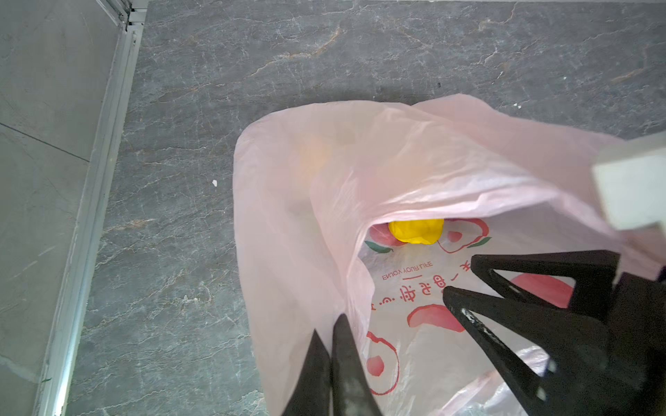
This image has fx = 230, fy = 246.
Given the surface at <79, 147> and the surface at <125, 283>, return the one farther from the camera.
the surface at <79, 147>
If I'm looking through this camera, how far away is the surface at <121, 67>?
417 mm
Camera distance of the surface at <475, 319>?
155 mm
